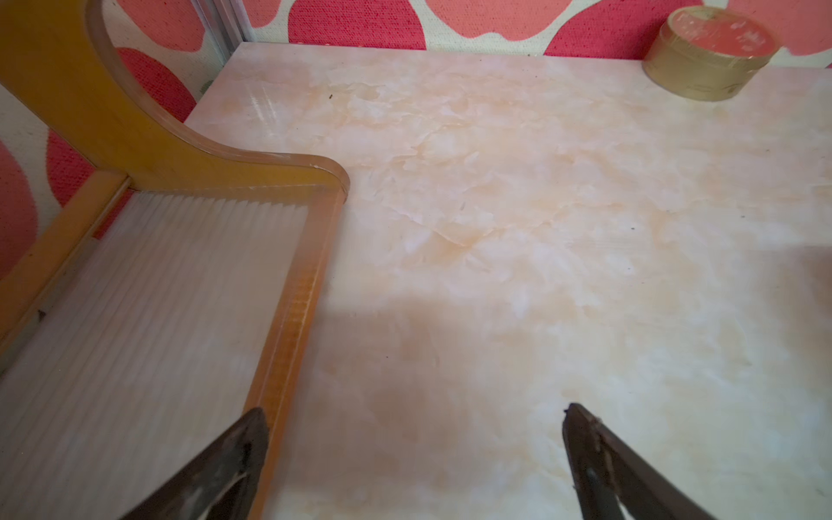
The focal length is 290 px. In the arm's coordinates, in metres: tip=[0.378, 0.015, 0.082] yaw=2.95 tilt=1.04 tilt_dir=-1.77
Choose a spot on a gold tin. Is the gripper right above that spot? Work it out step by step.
Gold tin: at (706, 54)
Going straight down, the gripper lands at: (409, 432)
Error right in the image: about 0.277 m
Error up in the image: about 0.283 m
Image right, in the arm's axes = (cos(yaw), sin(yaw)) = (cos(2.95), sin(2.95)) = (-0.982, 0.190)
Image up, in the arm's axes = (-sin(yaw), cos(yaw)) = (-0.190, -0.982)
Move = error right * image right + error up * image up = 0.277 * (-0.982, 0.190) + 0.283 * (-0.190, -0.982) = (-0.326, -0.225) m
New position = tip + move = (0.378, 0.015) + (-0.326, -0.225) = (0.052, -0.210) m
Length of the move = sqrt((-0.326)^2 + (-0.225)^2) = 0.396 m
Lined up (within 0.02 m)? 0.396 >= 0.02, so no
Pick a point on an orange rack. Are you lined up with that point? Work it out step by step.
Orange rack: at (292, 315)
Going straight down, the gripper lands at: (409, 432)
Error right in the image: about -0.064 m
Error up in the image: about 0.051 m
Image right, in the arm's axes = (cos(yaw), sin(yaw)) = (cos(2.95), sin(2.95)) = (-0.982, 0.190)
Image up, in the arm's axes = (-sin(yaw), cos(yaw)) = (-0.190, -0.982)
Move = error right * image right + error up * image up = -0.064 * (-0.982, 0.190) + 0.051 * (-0.190, -0.982) = (0.053, -0.062) m
New position = tip + move = (0.378, 0.015) + (0.053, -0.062) = (0.431, -0.047) m
Length of the move = sqrt(0.053^2 + (-0.062)^2) = 0.082 m
Lined up (within 0.02 m)? 0.082 >= 0.02, so no
